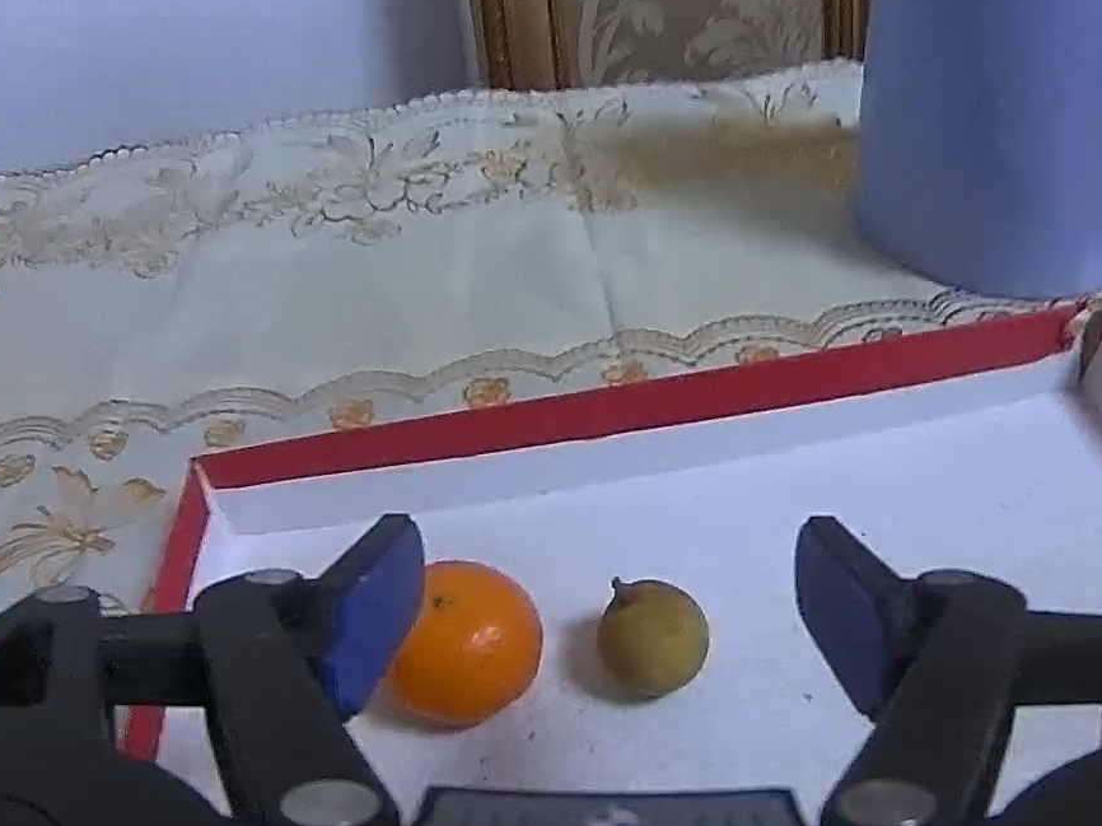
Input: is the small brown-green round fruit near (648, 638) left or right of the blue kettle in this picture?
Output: left
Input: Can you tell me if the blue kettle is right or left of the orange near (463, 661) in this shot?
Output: right
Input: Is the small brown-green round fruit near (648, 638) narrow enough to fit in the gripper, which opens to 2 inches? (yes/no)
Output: yes
